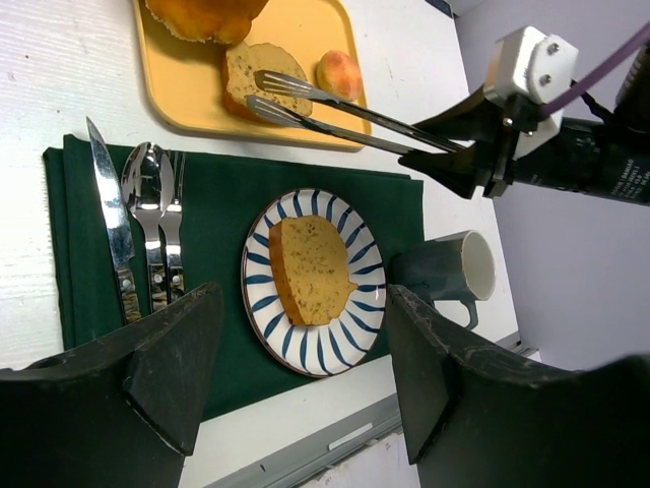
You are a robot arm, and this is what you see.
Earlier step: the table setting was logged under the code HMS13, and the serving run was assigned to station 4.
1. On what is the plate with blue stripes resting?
On the dark green cloth
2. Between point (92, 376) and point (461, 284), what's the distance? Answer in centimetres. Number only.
43.5
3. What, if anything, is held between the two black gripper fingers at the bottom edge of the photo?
Nothing is held between the two black fingers, which are open.
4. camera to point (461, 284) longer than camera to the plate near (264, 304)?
Yes.
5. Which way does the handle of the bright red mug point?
There is no bright red mug; the only mug in view is a dark greyish green, and its handle points towards the bottom of the photo.
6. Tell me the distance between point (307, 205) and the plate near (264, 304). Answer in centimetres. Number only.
12.3
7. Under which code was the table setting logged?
HMS13
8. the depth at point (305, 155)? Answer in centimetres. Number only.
47.9
